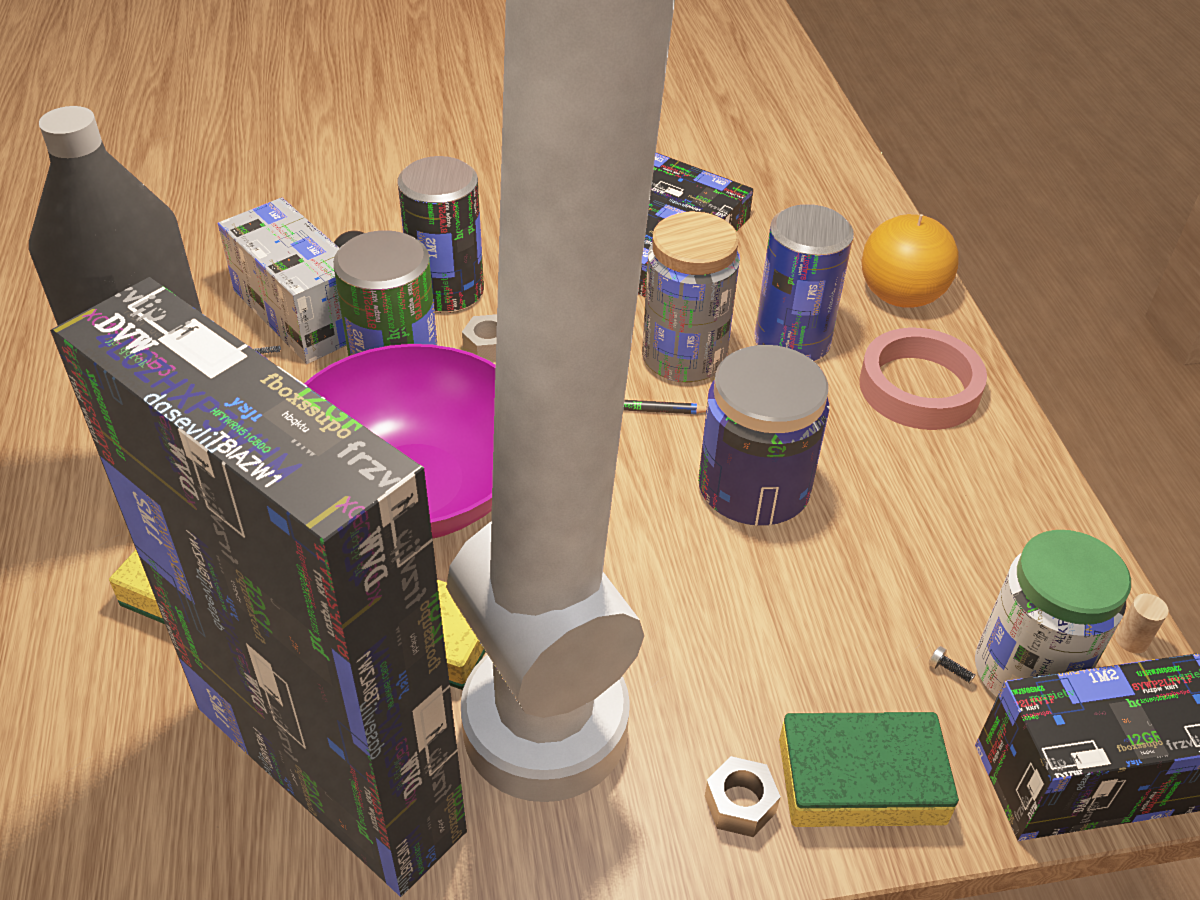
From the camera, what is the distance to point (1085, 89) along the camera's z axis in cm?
289.7

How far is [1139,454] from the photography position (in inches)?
80.22

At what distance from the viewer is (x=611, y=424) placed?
0.563 m

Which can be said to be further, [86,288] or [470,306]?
[470,306]

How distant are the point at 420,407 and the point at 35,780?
1.245 ft

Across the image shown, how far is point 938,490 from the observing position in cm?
93.0

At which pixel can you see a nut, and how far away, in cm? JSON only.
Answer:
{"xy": [749, 780], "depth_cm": 74.2}

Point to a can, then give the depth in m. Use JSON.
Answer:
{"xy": [385, 291], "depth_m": 0.920}

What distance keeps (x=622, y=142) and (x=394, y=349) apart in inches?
20.47

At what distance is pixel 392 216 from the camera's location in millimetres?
1165

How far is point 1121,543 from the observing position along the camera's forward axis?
2.940ft

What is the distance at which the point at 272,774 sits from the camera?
0.742 metres

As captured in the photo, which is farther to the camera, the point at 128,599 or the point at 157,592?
the point at 128,599

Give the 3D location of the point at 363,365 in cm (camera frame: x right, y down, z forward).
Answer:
(-18.4, -6.6, 94.2)

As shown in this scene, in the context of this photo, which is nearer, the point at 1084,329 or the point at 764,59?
the point at 764,59

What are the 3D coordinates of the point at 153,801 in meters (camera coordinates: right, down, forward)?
(-0.271, 0.213, 0.735)

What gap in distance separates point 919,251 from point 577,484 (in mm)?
566

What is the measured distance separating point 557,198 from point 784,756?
0.427m

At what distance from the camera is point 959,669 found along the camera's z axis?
802mm
